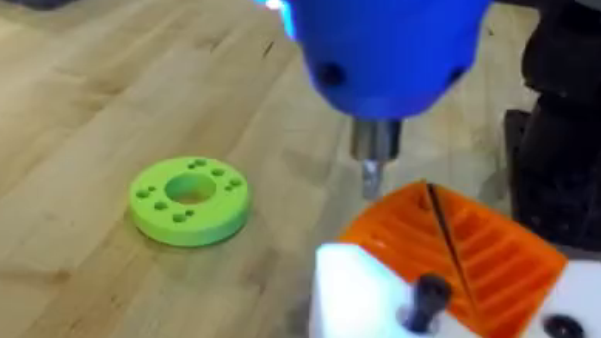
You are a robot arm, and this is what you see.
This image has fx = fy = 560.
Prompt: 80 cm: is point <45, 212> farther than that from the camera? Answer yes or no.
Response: no

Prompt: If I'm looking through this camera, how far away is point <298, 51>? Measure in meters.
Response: Approximately 0.682 m.

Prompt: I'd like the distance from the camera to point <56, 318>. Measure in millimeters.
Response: Close to 330 mm.

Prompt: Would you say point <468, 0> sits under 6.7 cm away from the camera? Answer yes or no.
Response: no

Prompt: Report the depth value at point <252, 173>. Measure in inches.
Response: That's 18.6 in.

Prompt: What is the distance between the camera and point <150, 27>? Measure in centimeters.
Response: That's 70.0 cm.

